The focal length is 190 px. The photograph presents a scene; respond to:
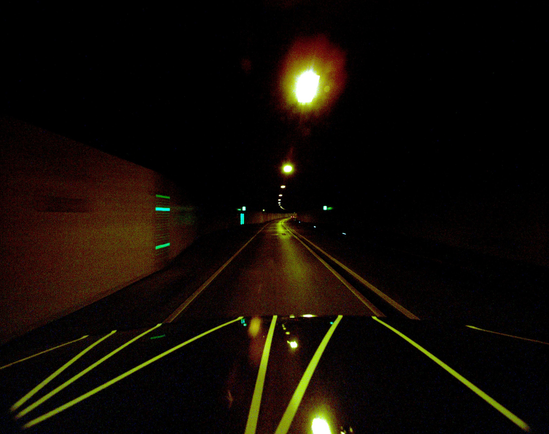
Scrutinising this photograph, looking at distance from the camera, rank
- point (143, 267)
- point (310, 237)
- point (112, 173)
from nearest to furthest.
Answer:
point (112, 173) → point (143, 267) → point (310, 237)

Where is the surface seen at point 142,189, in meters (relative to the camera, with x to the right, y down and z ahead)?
(-3.09, -0.69, 4.49)

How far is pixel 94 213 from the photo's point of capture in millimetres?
3278

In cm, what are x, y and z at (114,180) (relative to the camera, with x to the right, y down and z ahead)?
(-309, -74, 370)

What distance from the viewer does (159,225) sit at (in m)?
5.07

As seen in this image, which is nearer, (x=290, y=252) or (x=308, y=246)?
(x=290, y=252)

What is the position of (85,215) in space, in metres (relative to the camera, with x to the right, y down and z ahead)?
(-3.08, -0.06, 3.12)

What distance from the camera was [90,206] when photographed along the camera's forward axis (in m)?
3.23

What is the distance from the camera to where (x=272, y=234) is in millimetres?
17413

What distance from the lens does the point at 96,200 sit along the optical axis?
332cm

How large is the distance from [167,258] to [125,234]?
2104mm

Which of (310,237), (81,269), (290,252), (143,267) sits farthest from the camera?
(310,237)

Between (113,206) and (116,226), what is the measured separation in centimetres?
38

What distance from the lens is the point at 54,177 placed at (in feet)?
8.78

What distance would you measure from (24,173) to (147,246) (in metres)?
2.57

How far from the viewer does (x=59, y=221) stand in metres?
2.74

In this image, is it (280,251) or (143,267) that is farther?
(280,251)

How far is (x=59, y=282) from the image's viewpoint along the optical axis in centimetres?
272

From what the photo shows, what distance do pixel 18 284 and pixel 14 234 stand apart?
602 millimetres

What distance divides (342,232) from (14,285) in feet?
59.3

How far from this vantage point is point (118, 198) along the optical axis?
3786 millimetres

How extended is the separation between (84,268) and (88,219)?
30.8 inches

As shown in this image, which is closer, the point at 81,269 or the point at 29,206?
the point at 29,206
